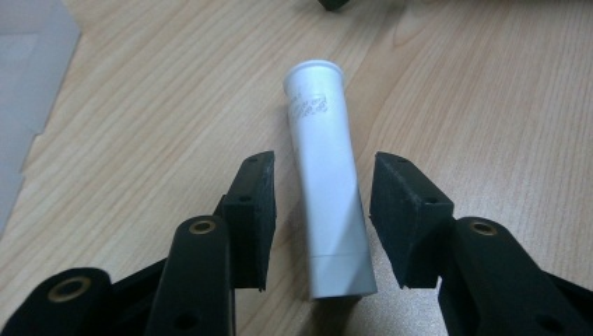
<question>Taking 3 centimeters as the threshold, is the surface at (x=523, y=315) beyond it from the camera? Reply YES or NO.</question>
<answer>YES.</answer>
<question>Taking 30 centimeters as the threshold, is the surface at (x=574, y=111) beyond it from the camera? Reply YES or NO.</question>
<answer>NO.</answer>
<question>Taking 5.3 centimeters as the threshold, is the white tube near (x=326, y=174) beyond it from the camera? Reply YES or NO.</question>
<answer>YES.</answer>
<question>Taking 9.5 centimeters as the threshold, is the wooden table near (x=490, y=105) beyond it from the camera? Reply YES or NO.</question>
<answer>YES.</answer>
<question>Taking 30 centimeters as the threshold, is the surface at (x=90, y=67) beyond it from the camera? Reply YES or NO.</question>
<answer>NO.</answer>
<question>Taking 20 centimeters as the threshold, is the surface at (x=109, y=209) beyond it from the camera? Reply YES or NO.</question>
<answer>NO.</answer>
